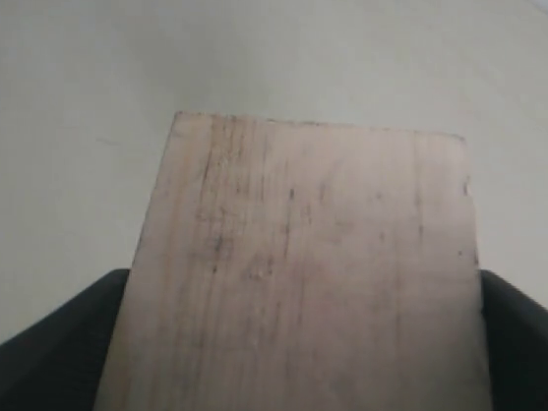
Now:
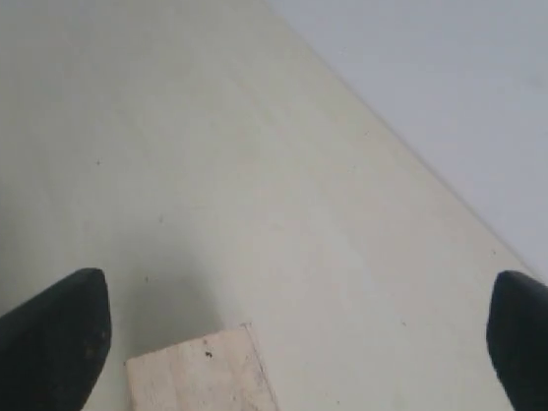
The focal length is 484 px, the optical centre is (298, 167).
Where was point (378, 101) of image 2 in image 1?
out of view
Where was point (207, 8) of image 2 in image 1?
out of view
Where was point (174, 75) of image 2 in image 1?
[386, 44]
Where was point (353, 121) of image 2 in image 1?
out of view
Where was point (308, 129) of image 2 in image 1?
[531, 80]
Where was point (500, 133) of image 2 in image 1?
out of view
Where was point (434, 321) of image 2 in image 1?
out of view
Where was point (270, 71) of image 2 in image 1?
[479, 23]
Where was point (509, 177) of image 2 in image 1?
out of view
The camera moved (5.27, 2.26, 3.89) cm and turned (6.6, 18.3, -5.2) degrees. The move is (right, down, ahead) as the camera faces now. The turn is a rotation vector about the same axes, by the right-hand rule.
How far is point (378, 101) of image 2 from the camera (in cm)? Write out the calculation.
In image 1: out of view, so can't triangulate
Estimated depth ~ 42.9 cm
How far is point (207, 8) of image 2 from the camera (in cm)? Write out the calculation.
In image 1: out of view, so can't triangulate
Estimated depth ~ 52.8 cm
